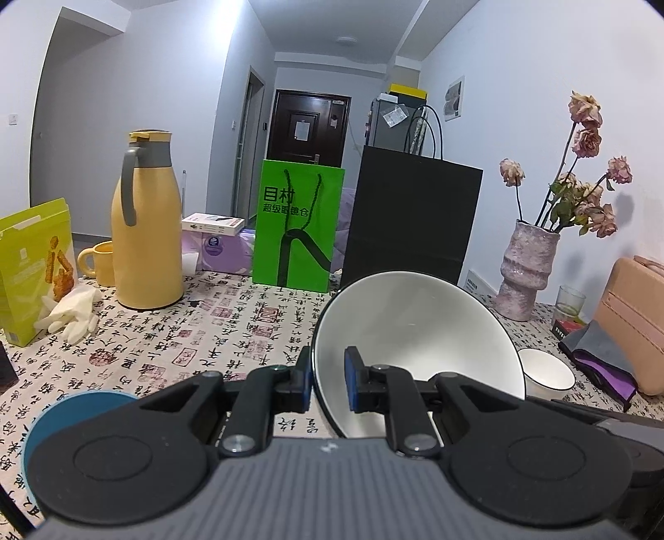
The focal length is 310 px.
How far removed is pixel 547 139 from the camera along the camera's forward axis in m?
1.033

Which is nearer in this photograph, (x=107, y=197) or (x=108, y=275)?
(x=108, y=275)

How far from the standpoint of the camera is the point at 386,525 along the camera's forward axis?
3.7cm

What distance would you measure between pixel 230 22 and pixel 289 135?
8.546 feet

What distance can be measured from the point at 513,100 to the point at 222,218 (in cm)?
161.7

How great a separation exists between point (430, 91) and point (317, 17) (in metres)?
1.608

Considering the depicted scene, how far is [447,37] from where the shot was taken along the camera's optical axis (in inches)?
88.53

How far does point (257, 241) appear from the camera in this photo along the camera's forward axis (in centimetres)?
68.3

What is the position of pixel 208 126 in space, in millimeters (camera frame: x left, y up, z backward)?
(1164, 1428, -2552)

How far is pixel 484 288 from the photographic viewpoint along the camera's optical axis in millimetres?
1543

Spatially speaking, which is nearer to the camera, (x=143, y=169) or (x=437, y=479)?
(x=437, y=479)

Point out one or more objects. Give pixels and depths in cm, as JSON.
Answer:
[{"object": "black bag", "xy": [411, 224], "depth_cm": 64.2}]

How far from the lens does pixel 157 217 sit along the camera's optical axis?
0.474 m

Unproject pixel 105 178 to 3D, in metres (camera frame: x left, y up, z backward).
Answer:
(2.482, 1.081, -2.626)

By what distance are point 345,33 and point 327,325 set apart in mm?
4306

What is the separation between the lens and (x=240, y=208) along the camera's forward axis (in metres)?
4.139

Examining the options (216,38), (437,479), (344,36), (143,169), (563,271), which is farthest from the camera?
(344,36)

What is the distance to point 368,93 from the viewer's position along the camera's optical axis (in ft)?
14.629
